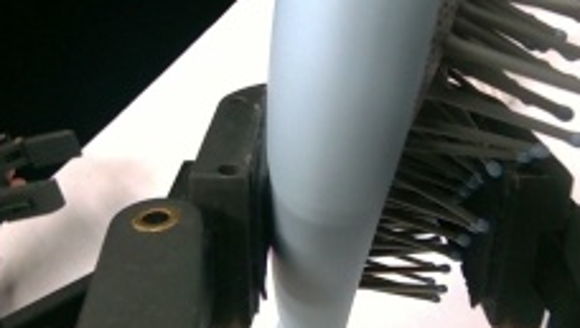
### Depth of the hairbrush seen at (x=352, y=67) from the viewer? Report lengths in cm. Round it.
about 6 centimetres

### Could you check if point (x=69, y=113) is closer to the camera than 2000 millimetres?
yes

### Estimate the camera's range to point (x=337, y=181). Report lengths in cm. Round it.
about 7 centimetres

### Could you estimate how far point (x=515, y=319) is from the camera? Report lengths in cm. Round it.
about 9 centimetres

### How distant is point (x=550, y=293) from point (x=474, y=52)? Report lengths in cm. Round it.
about 4 centimetres

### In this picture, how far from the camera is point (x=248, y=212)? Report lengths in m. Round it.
about 0.08 metres

